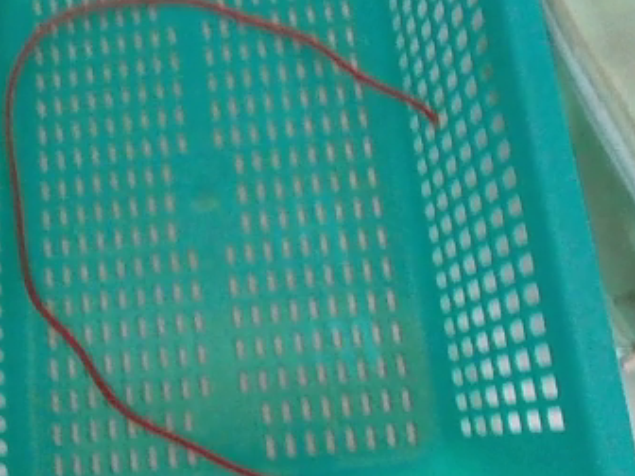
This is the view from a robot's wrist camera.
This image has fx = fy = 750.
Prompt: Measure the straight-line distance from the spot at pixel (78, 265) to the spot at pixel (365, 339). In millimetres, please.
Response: ~142 millimetres

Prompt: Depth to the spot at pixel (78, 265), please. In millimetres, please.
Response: ~351 millimetres

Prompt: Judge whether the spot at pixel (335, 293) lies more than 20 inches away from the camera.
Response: no

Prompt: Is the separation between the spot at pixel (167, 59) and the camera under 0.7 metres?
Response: yes

